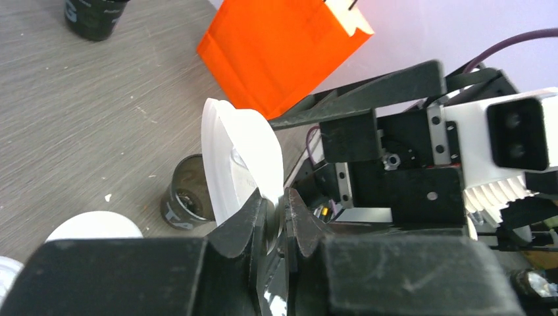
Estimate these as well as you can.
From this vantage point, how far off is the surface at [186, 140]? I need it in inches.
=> approximately 18.6 inches
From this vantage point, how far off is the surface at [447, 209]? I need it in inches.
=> approximately 7.5 inches
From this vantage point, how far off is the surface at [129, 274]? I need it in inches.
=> approximately 1.2 inches
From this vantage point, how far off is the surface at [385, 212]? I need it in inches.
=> approximately 8.8 inches
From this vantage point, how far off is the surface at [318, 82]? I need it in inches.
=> approximately 19.3 inches
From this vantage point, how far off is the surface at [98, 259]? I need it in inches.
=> approximately 1.3 inches
